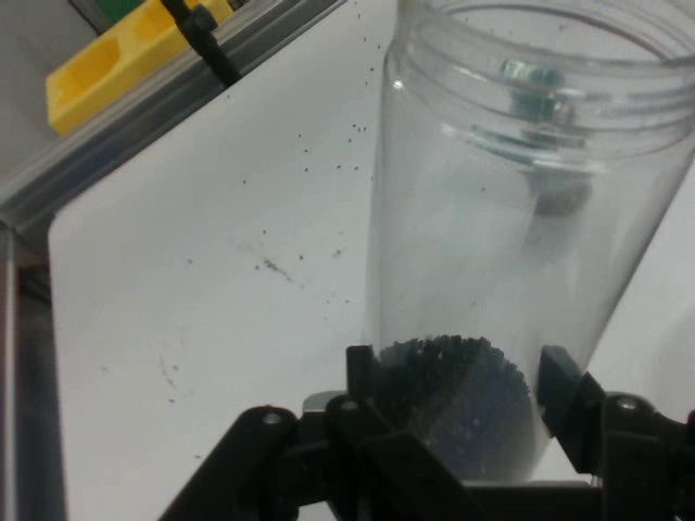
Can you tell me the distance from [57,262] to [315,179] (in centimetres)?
30.2

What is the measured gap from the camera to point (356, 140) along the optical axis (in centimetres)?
55.9

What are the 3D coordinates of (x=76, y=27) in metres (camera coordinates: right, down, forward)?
(-0.872, -0.752, 2.136)

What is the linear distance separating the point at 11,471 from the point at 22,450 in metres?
0.09

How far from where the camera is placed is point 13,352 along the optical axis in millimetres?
770

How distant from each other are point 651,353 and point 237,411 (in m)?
0.27

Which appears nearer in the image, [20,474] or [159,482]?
[159,482]

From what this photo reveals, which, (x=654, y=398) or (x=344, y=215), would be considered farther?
(x=344, y=215)

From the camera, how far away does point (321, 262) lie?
19.56 inches

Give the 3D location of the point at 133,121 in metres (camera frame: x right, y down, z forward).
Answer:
(-0.291, -0.190, 0.897)

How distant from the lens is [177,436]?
46.9 centimetres

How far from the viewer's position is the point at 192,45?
0.78 meters

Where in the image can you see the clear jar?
(510, 218)

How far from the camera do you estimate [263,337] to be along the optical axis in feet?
1.58

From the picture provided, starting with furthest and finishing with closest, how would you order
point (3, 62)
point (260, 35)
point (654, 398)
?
1. point (3, 62)
2. point (260, 35)
3. point (654, 398)

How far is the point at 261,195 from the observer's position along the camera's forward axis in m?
0.58

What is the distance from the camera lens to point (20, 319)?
2.722 feet

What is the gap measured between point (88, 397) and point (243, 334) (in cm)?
15.0
